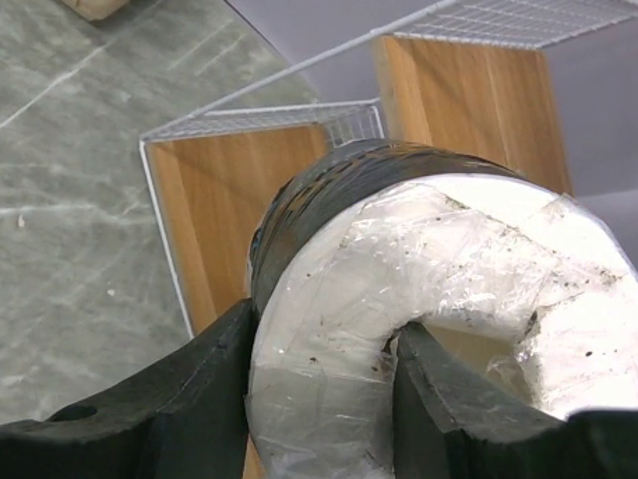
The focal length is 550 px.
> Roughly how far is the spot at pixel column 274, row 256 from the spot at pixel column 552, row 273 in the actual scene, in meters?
around 0.066 meters
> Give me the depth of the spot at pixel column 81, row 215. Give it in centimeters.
around 39.7 centimeters
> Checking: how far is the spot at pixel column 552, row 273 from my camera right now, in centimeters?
around 11.7 centimeters
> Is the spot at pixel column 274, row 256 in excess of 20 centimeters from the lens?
no
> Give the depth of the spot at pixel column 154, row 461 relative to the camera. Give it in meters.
around 0.065 meters
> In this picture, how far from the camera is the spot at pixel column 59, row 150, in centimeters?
around 39.0 centimeters
